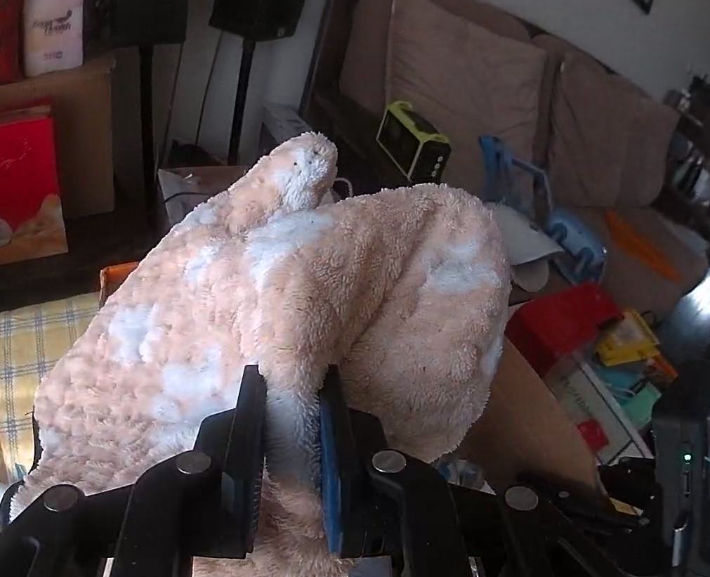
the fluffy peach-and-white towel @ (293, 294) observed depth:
12.1 cm.
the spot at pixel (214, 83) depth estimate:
91.6 cm.
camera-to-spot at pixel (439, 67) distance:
89.6 cm.
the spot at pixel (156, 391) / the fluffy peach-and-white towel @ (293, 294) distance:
5.8 cm.
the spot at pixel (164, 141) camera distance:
92.9 cm.
